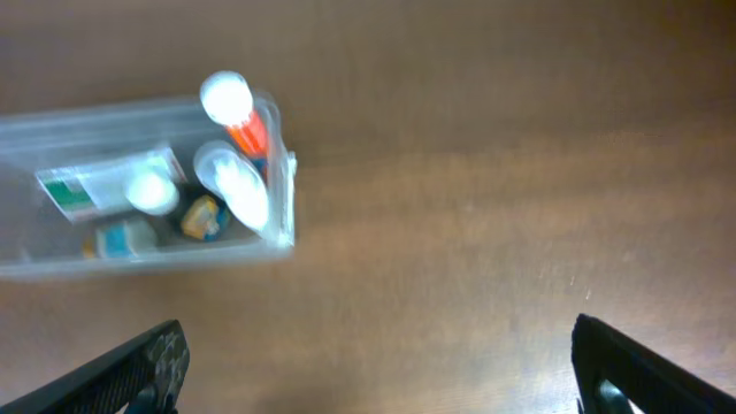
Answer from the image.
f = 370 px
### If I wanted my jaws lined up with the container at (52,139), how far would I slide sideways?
Left: 30.8 centimeters.

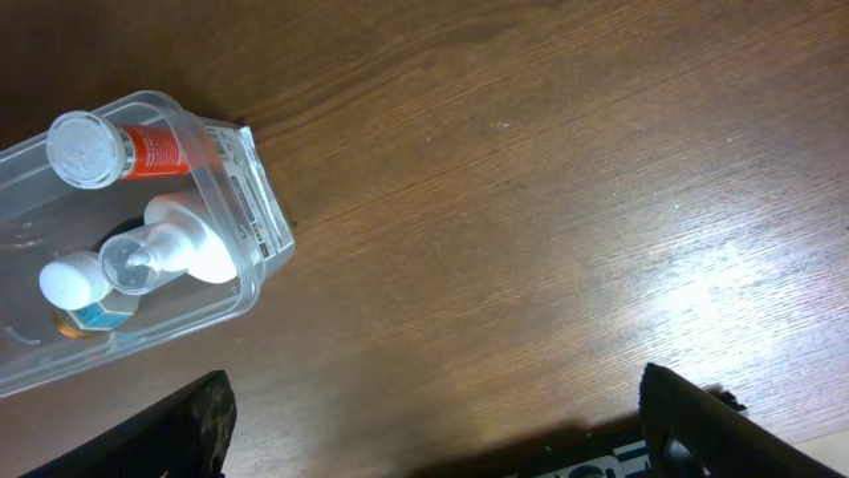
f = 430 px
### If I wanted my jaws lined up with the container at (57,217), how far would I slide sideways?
Left: 30.6 centimeters.

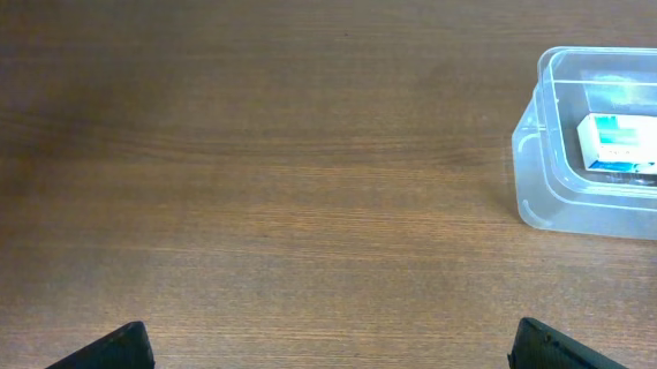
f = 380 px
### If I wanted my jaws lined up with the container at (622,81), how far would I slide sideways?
Right: 25.7 centimeters.

